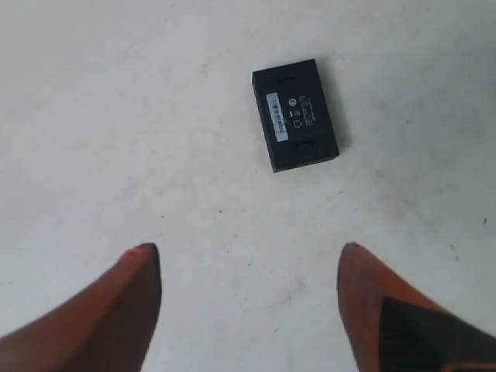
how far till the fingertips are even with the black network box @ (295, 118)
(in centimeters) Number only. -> 19.8
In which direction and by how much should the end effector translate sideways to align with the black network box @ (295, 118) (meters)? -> 0.037 right
